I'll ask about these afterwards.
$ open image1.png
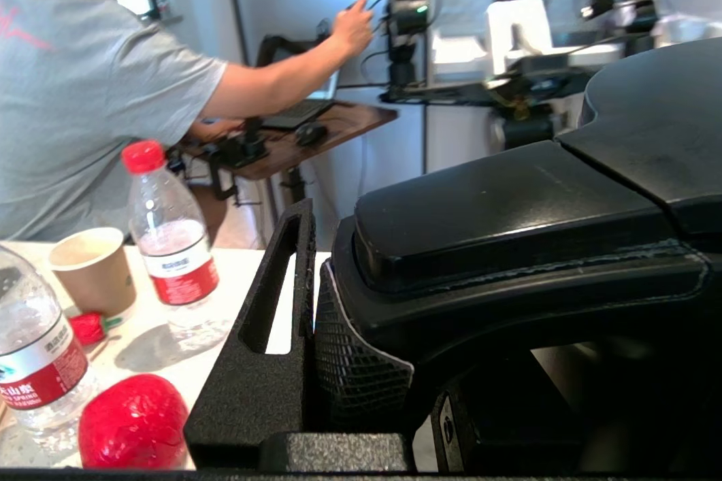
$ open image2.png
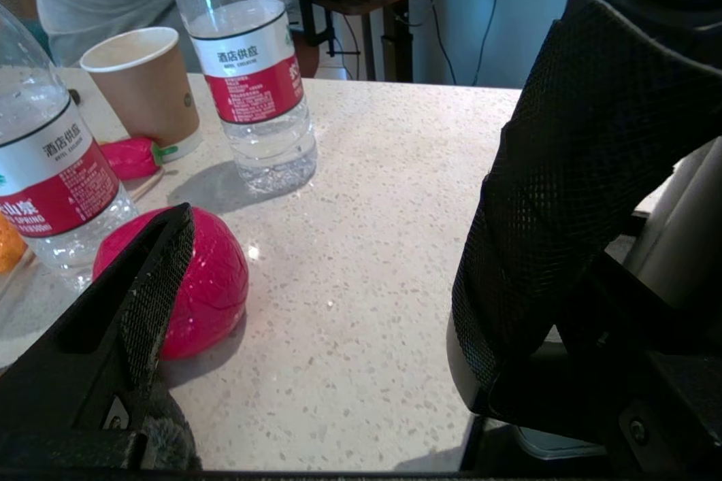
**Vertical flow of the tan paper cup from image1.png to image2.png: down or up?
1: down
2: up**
2

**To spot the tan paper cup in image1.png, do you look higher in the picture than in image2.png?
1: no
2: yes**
1

